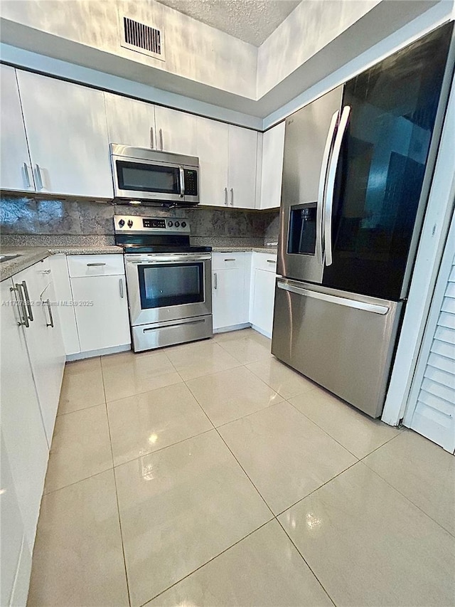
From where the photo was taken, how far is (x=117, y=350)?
2.27 metres

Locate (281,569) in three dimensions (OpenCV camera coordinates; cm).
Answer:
(17, 84, 81)

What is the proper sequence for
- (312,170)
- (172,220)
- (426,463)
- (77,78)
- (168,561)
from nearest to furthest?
(168,561)
(426,463)
(312,170)
(77,78)
(172,220)

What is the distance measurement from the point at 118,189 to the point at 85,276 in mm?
760

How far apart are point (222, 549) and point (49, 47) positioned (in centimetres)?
287

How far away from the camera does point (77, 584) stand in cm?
77

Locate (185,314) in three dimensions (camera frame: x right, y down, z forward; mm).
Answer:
(-394, 101, 2412)

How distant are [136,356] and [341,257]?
179 cm

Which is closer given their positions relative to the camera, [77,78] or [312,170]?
[312,170]

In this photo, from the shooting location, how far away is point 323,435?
136 centimetres

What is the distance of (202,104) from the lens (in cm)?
233

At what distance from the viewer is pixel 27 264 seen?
1050 mm

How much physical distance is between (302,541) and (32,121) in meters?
2.83

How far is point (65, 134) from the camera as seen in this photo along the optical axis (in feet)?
6.27

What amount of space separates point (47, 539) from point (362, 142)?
2.15 m

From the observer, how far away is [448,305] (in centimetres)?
119

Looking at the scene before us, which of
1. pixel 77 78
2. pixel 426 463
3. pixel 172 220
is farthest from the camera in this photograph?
pixel 172 220

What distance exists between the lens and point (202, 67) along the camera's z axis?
1.99 meters

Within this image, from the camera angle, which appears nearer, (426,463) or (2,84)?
(426,463)

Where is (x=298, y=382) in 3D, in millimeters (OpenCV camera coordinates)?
(514, 573, 1852)

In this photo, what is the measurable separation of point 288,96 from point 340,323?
6.74ft

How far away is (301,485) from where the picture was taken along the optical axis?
109 centimetres

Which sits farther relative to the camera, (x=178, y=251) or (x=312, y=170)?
(x=178, y=251)
